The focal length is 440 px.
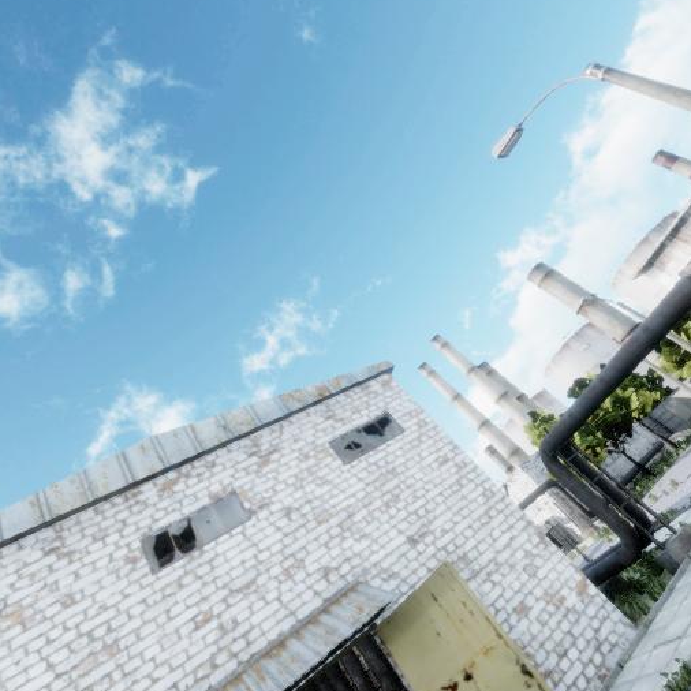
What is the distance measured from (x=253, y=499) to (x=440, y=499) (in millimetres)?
6113

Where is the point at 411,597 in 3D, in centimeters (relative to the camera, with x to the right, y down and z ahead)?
(163, 634, 1135)

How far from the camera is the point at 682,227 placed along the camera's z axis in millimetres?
27731

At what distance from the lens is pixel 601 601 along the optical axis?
13525mm

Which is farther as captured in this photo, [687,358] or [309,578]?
[687,358]

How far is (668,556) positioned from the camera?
14.7 meters

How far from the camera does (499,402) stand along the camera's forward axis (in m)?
68.7

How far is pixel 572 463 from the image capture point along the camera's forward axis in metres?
17.6

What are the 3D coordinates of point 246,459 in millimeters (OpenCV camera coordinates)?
(-3280, 3723, 14285)

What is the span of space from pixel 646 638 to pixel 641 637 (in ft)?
0.98

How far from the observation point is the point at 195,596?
11244mm

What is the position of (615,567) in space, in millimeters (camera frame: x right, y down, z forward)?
(9575, 7919, 16401)

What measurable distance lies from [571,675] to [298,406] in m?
10.6

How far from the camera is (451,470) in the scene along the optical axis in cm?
1571

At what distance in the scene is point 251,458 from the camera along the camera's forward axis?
1436 centimetres

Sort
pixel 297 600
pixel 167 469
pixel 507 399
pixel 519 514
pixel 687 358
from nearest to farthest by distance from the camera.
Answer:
pixel 297 600 → pixel 167 469 → pixel 519 514 → pixel 687 358 → pixel 507 399

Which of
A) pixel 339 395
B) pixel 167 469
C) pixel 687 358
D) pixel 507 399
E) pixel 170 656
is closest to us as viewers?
pixel 170 656

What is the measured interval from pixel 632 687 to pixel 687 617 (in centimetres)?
227

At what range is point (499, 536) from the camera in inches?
564

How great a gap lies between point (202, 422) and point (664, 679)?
13.2 metres

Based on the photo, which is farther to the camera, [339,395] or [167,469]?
[339,395]

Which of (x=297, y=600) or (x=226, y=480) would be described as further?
(x=226, y=480)

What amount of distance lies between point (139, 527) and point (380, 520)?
700 cm
